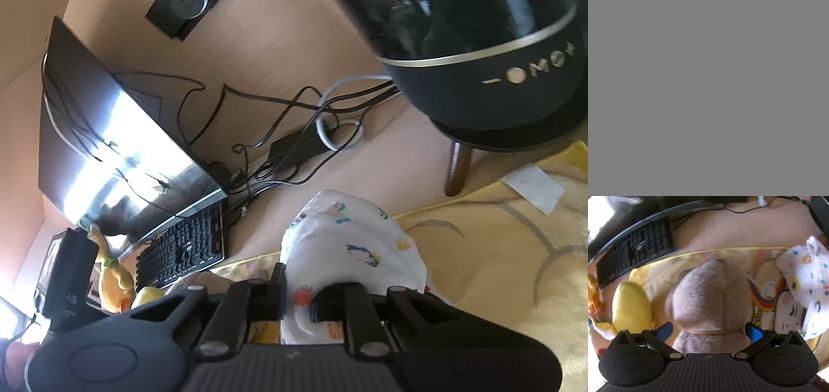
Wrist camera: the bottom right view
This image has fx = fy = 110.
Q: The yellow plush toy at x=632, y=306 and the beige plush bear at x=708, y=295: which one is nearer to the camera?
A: The beige plush bear.
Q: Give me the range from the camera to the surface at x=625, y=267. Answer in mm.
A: Roughly 273 mm.
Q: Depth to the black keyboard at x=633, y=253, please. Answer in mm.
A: Roughly 259 mm.
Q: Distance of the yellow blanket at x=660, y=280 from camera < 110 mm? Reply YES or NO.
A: NO.
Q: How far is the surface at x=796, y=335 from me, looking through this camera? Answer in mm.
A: Roughly 67 mm.
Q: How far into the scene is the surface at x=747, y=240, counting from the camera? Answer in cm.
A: Roughly 22.3 cm.
